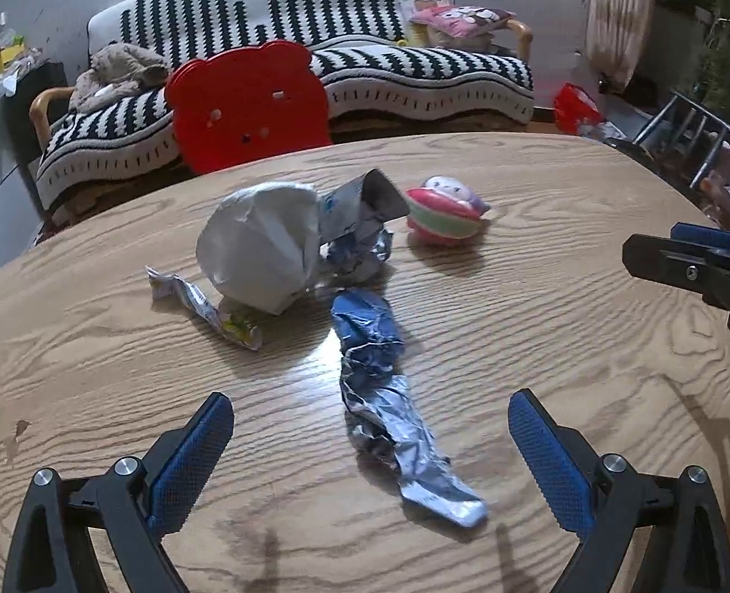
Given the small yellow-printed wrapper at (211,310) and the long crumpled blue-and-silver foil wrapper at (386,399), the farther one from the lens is the small yellow-printed wrapper.
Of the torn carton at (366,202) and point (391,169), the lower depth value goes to the torn carton at (366,202).
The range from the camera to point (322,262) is 19.8cm.
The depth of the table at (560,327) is 20.6cm.
